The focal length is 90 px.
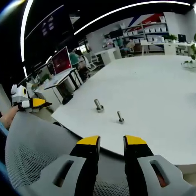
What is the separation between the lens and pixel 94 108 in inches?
18.41

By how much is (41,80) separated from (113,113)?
13.208 feet

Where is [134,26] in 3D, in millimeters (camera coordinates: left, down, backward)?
(-1943, -4150, -3380)

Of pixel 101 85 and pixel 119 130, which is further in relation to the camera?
pixel 101 85

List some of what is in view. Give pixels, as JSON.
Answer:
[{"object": "grey mesh chair", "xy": [36, 143]}]

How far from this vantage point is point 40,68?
4491 mm

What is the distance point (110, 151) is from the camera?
0.796 feet

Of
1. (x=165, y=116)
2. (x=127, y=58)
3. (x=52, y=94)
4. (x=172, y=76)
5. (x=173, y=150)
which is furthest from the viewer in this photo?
(x=52, y=94)

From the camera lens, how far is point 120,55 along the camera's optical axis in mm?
3602

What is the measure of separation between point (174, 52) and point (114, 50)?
259.2 centimetres

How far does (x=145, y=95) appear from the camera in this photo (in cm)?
38.1

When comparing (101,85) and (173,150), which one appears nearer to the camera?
(173,150)

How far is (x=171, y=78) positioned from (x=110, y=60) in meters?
3.291

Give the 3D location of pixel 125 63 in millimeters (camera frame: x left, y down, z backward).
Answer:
(-316, -403, -910)

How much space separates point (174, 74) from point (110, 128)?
0.542m

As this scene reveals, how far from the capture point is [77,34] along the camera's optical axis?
4.805 metres

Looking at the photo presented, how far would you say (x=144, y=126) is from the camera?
0.260m

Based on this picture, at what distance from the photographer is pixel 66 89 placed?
2.566 metres
